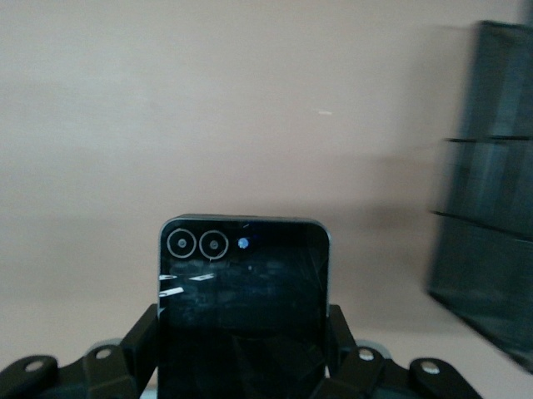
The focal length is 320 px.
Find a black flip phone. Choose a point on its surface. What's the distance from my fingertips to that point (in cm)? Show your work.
Where the fingertips would meet: at (247, 317), depth ≈ 16.4 cm
Black flip phone: at (243, 278), depth ≈ 14.5 cm
Ahead = object depth − fingertip depth = 14.5 − 16.4 = -1.9 cm
Right of the fingertips ≈ 0.0 cm
Down from the fingertips ≈ -2.5 cm
Total distance = √(ahead² + right² + down²) = √((-1.9)² + 0.0² + (-2.5)²) = 3.1 cm
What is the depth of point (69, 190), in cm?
34.9
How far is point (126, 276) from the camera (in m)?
0.369
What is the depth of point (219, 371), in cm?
14.3
